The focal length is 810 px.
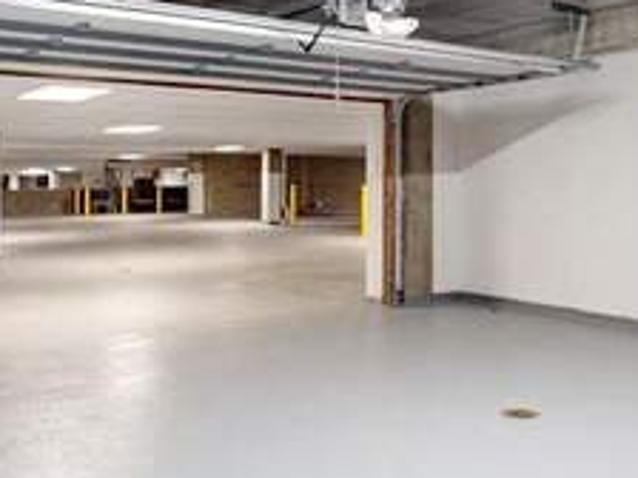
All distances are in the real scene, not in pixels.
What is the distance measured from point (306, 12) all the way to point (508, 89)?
6.99ft

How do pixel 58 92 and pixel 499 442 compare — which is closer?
pixel 499 442

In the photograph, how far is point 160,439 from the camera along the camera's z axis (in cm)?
383

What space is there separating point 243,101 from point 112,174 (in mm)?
21708

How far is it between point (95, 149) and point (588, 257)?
14.0 meters

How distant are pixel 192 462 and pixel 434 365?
1987 millimetres

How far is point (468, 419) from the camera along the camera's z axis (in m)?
3.96

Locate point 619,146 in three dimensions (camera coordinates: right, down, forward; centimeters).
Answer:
(231, -71, 591)

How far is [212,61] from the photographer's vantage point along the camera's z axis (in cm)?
514

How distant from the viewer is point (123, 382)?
4.87 m

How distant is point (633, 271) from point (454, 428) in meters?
2.75

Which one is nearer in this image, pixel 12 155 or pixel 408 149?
pixel 408 149

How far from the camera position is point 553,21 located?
612 centimetres

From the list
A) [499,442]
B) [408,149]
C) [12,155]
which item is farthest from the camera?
[12,155]

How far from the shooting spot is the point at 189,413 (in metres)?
4.21

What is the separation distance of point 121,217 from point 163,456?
872 inches

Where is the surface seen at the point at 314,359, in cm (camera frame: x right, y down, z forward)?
(1, 74, 530)

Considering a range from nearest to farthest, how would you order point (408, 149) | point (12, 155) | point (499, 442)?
point (499, 442) < point (408, 149) < point (12, 155)

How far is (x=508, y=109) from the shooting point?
22.5ft

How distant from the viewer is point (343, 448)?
3.63m

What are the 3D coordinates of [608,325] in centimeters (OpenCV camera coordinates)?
(224, 65, 610)

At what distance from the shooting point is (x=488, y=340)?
5782 mm
